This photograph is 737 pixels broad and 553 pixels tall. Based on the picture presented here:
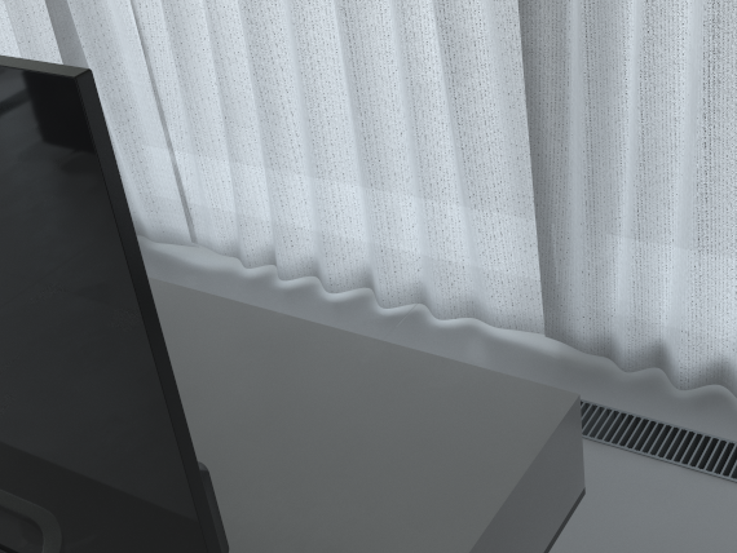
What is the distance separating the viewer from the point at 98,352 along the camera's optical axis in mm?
1107

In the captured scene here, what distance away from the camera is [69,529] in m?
1.34

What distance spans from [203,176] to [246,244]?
0.71 ft

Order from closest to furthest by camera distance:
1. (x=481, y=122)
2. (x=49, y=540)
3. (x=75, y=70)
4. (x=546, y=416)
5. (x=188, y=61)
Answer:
(x=75, y=70)
(x=49, y=540)
(x=546, y=416)
(x=481, y=122)
(x=188, y=61)

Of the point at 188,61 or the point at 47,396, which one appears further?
the point at 188,61

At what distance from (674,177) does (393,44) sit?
2.24 feet

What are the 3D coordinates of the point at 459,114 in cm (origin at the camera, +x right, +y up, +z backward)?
(19, 35, -241)

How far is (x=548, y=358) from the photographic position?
103 inches

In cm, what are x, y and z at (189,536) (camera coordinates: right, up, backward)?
(-18, -26, -119)

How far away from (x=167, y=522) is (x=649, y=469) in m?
1.33

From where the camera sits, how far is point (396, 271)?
2.80 meters

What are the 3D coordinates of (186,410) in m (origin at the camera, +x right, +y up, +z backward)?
(-0.28, -0.21, -1.82)

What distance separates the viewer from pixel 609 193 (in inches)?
91.1

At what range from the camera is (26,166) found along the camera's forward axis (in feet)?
3.32

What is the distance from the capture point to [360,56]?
2.49m

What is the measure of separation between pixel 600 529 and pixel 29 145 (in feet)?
4.93

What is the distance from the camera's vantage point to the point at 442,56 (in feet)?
7.69

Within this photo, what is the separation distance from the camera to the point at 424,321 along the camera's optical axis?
2.81 meters

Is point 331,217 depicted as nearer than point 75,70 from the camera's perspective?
No

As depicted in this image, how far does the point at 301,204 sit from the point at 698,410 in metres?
1.10

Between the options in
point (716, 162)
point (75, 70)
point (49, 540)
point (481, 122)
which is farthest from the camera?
point (481, 122)

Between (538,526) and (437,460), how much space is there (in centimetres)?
18

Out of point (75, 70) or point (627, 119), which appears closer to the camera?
point (75, 70)
